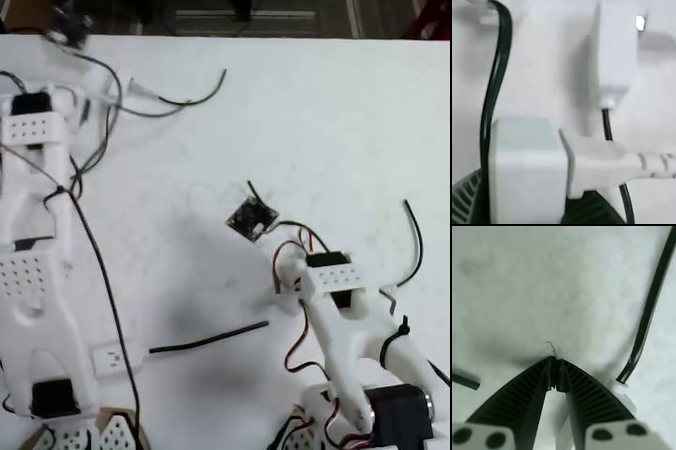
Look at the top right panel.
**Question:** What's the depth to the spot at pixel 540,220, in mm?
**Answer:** about 105mm

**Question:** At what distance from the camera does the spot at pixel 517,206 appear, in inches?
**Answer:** about 4.0in

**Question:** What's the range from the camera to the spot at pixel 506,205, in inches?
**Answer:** about 4.0in

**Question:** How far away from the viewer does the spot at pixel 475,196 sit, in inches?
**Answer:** about 4.1in

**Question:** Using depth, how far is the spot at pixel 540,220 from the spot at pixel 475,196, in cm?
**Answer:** about 2.3cm

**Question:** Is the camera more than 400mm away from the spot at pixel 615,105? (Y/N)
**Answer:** N

